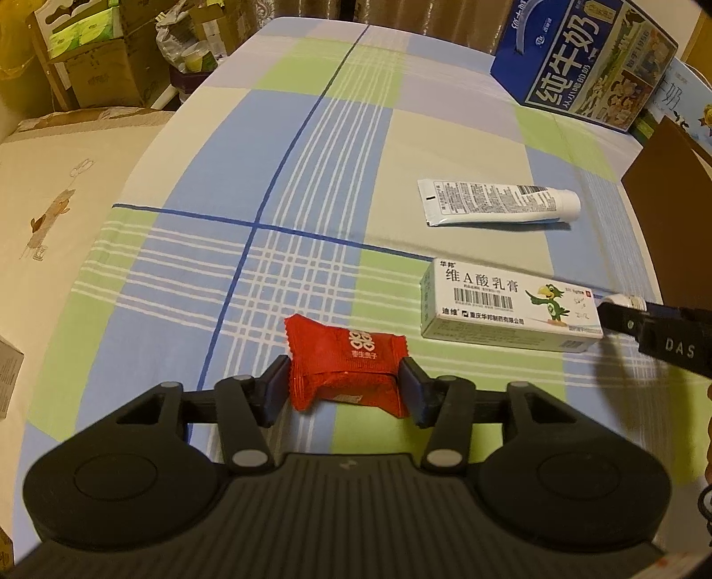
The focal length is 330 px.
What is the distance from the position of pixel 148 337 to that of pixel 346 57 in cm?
38.6

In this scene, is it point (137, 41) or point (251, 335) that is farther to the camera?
point (137, 41)

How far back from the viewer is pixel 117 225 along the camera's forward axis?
203mm

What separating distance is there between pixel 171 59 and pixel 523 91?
91.2 cm

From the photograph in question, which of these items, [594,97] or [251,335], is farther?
[594,97]

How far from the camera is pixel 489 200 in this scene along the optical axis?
0.779ft

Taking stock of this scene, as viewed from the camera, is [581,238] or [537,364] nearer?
[537,364]

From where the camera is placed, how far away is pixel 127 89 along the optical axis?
27.34 inches

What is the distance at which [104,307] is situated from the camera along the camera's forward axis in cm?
17.3

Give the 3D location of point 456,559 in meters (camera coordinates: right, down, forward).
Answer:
(0.016, 0.041, 0.035)

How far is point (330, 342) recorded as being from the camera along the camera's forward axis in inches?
5.87

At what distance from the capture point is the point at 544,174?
0.28 meters

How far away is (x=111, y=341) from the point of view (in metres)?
0.16

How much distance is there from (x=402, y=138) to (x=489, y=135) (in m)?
0.10

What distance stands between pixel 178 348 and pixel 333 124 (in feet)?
0.74

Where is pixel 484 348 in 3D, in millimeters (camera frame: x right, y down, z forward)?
(84, 40, 189)

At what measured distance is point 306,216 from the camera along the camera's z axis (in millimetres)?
222
